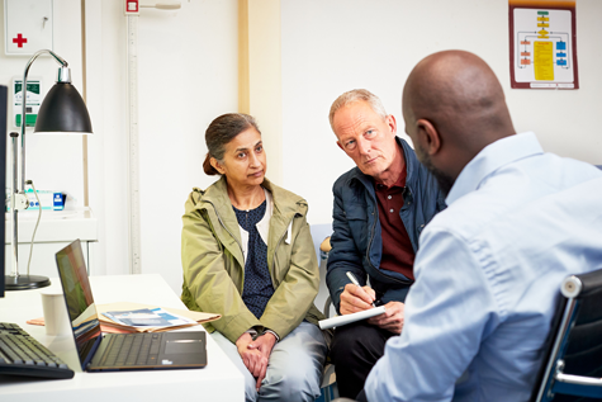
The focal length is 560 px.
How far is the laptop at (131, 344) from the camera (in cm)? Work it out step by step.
Edge pixels: (55, 254), (206, 365)
Actual size ≈ 35.7 cm
Apparent size = sqrt((206 - 55)^2 + (365 - 254)^2) = 187 px
Distance from the camera = focal length * actual size / apparent size = 560 * 35.7 / 187 = 106.9 cm
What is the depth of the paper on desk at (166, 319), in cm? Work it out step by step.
Edge pixels: (97, 316), (220, 316)
Actual size ≈ 30.2 cm
Apparent size = 220 - 97 = 123 px
Distance from the camera = focal length * actual size / apparent size = 560 * 30.2 / 123 = 137.5 cm
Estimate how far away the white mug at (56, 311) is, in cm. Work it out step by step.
Edge pixels: (53, 292), (58, 336)
Actual size ≈ 9.3 cm
Apparent size = sqrt((58 - 53)^2 + (336 - 292)^2) = 44 px
Distance from the camera = focal length * actual size / apparent size = 560 * 9.3 / 44 = 118.4 cm
